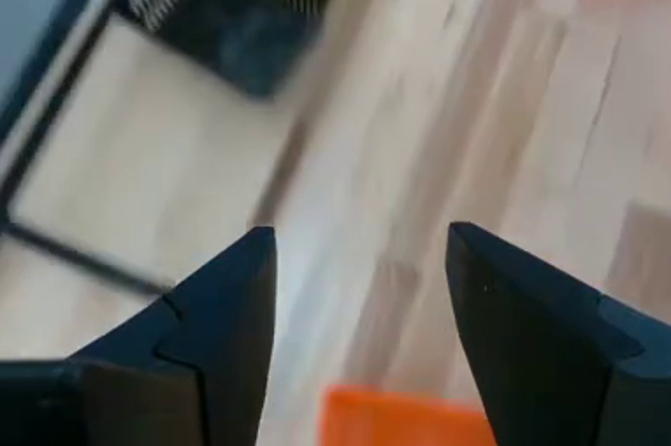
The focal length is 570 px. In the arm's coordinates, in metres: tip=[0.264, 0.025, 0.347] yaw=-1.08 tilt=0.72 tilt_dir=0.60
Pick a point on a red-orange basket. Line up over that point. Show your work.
Red-orange basket: pixel (382, 427)
Going straight down, the gripper lands at: (366, 341)
Offset right in the picture ≈ 0.009 m
Offset up in the picture ≈ -0.060 m
Picture right, in the arm's axes = (cos(yaw), sin(yaw)) = (cos(-1.08), sin(-1.08)) = (0.471, -0.882)
Picture up, in the arm's axes = (-sin(yaw), cos(yaw)) = (0.882, 0.471)
Move = offset right × picture right + offset up × picture up = 0.009 × (0.471, -0.882) + (-0.060) × (0.882, 0.471) = (-0.049, -0.036) m
Target = tip + move = (0.264, 0.025) + (-0.049, -0.036) = (0.215, -0.011) m
Length of the move = √((-0.049)² + (-0.036)²) = 0.061 m
Lined up already (within 0.02 m)? 0.061 ≥ 0.02, so no
